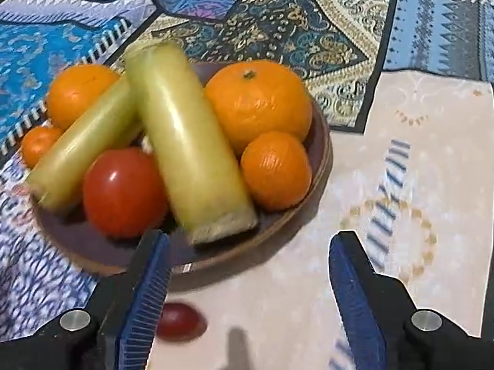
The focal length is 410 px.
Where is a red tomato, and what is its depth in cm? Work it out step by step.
Location: (124, 195)
Edge pixels: (116, 149), (131, 238)
Size in pixels = sqrt((131 - 116)**2 + (238 - 149)**2) = 90 px
Real size ~ 4.6 cm
Depth = focal length * real size / size in pixels = 410 * 4.6 / 90 = 21.0 cm
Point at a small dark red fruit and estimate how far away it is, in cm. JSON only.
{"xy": [179, 322], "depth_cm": 17.6}
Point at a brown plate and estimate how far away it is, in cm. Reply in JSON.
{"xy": [198, 265], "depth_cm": 18.5}
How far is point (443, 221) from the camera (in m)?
0.20
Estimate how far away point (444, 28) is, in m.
0.34
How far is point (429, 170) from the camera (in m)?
0.23
